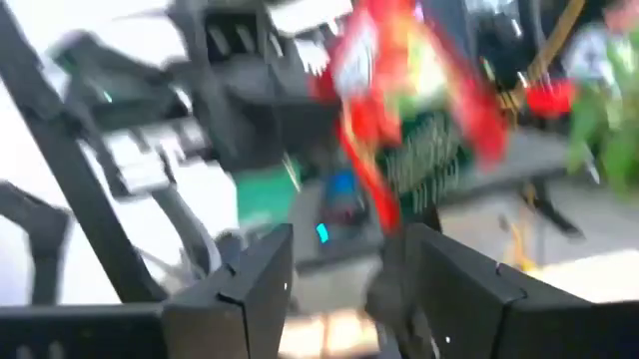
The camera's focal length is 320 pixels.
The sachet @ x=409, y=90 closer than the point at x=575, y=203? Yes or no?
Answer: Yes
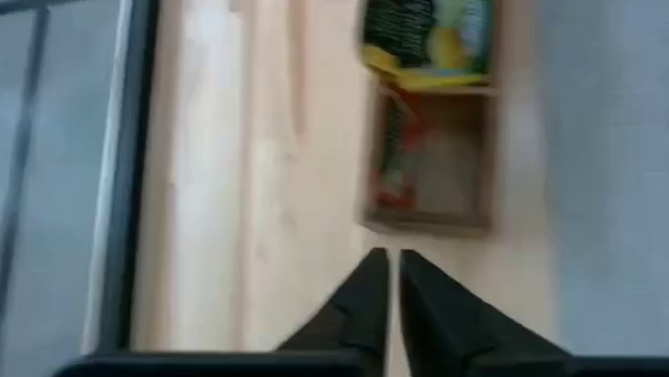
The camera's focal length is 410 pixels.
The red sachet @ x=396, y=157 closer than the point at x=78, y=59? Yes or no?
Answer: Yes
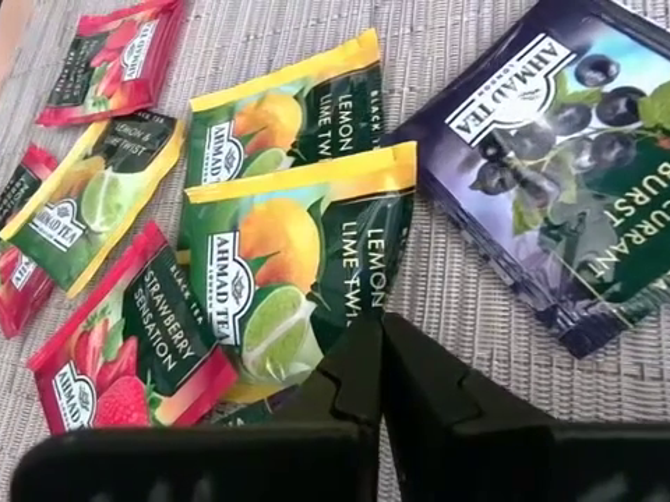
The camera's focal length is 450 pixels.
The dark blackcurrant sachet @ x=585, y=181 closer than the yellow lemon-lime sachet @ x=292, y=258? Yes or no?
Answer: Yes
